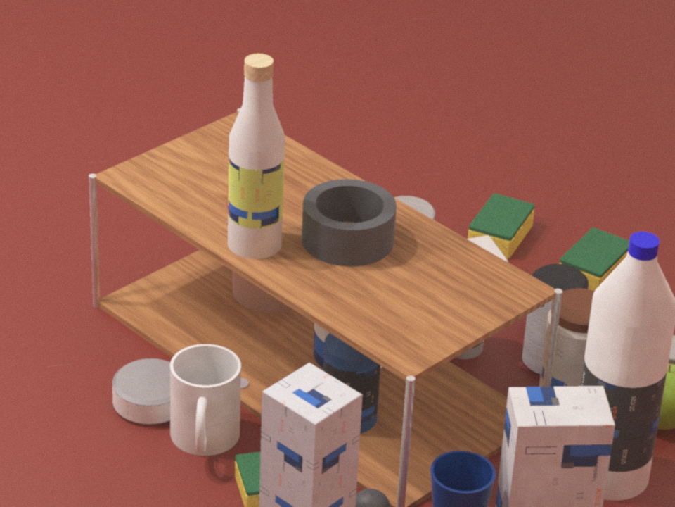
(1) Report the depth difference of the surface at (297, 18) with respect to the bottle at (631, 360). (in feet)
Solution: Measured from the camera, the surface at (297, 18) sits behind the bottle at (631, 360) by 3.3 feet.
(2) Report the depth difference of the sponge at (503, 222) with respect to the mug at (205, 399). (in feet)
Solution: Measured from the camera, the sponge at (503, 222) sits behind the mug at (205, 399) by 1.3 feet.
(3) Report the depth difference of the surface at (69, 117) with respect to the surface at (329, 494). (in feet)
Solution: Measured from the camera, the surface at (69, 117) sits behind the surface at (329, 494) by 2.6 feet.
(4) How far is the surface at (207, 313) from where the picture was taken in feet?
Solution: The image puts the surface at (207, 313) at a depth of 8.0 feet.
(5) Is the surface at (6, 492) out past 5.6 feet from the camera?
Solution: Yes
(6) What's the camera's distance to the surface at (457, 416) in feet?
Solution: The camera's distance to the surface at (457, 416) comes out to 7.5 feet.
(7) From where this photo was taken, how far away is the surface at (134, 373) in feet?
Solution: Seen from the camera, the surface at (134, 373) lies at a depth of 7.5 feet.
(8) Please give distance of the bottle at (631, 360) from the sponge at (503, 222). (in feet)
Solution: distance from the bottle at (631, 360) to the sponge at (503, 222) is roughly 1.7 feet
